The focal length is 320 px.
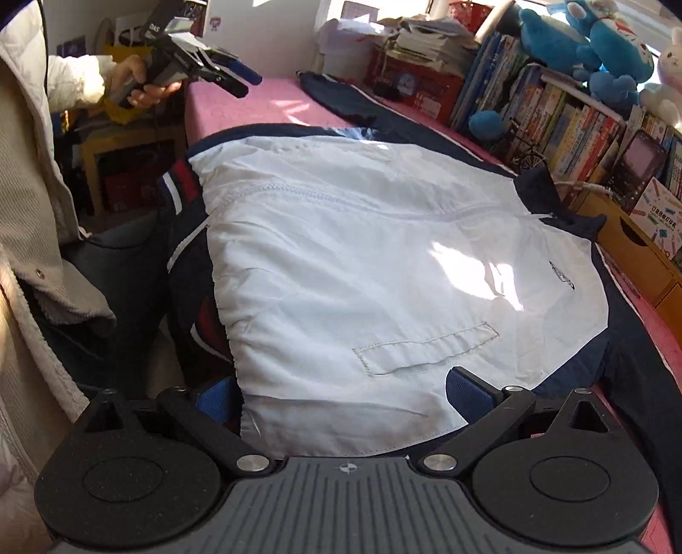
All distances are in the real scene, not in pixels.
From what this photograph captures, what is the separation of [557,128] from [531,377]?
23.40 inches

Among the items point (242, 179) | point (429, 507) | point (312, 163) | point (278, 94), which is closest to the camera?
point (429, 507)

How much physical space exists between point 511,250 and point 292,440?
0.29 m

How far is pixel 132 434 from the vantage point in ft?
0.18

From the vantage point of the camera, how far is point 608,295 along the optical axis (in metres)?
0.32

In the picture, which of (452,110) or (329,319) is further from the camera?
(452,110)

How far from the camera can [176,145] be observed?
99.2 cm

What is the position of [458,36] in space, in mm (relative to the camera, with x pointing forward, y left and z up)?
(531, -255, 601)

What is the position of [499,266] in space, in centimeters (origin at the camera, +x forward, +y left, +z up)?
(29.0, -14.8, 2.7)

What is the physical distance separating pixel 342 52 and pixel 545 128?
613mm

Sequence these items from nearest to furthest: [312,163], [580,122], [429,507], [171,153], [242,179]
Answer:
[429,507]
[242,179]
[312,163]
[580,122]
[171,153]

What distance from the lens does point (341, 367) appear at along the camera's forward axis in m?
0.18

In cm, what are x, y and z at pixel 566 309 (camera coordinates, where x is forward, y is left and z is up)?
(26.8, -22.0, -1.6)

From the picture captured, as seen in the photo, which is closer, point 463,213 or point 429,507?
point 429,507

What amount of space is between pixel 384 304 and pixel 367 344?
3.9 cm

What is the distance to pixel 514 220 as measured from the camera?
0.36 meters

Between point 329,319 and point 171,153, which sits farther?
point 171,153

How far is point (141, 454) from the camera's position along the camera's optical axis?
0.164 feet

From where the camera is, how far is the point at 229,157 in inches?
12.22

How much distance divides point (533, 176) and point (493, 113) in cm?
19.7

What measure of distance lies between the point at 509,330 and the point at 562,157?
517 millimetres

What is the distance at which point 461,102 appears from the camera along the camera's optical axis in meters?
0.62

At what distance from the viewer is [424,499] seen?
0.04 metres
